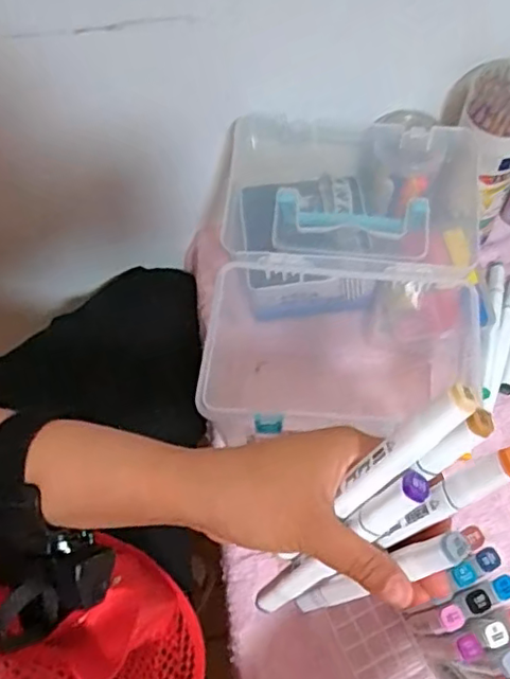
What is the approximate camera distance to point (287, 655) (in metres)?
0.481

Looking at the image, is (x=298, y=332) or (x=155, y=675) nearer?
(x=155, y=675)

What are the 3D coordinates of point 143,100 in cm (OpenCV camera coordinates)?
(-8.8, -19.5, 53.2)

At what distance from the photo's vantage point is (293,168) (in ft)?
1.939

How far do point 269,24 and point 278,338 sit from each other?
0.266m

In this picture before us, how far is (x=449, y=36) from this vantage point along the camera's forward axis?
0.505m

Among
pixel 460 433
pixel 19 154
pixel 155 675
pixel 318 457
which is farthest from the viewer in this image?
pixel 19 154

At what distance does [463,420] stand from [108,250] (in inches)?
19.93

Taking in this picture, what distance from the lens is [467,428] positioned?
0.269 m

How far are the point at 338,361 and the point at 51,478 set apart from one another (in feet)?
1.049

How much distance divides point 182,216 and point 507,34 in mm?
343

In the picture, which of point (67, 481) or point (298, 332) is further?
point (298, 332)

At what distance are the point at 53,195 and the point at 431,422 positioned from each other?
1.563ft

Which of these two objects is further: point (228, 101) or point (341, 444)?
point (228, 101)

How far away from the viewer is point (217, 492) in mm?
304

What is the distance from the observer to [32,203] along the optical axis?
63.1 centimetres

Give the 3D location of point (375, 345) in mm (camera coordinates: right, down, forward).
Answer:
(116, 7, 577)

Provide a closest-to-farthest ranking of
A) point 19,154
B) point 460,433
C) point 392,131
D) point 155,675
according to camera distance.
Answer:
1. point 460,433
2. point 155,675
3. point 392,131
4. point 19,154

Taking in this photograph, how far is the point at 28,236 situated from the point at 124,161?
0.466 ft

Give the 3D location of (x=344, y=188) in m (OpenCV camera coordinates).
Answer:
(0.085, -0.139, 0.575)

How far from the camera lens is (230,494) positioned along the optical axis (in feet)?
0.996

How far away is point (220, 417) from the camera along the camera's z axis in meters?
0.426

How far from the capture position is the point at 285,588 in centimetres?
35.1
